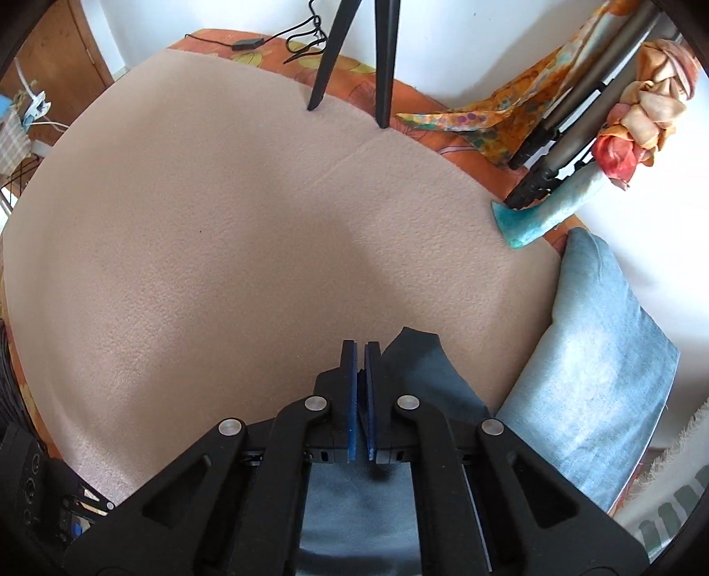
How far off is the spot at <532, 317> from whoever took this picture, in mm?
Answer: 197 mm.
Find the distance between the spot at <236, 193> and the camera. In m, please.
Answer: 0.201 m.
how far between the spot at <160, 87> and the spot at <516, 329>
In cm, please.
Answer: 53.1 cm.
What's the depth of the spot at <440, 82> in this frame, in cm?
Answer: 23.7 cm.
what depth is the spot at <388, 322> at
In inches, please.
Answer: 7.3 in.
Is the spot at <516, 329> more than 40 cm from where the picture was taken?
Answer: No.
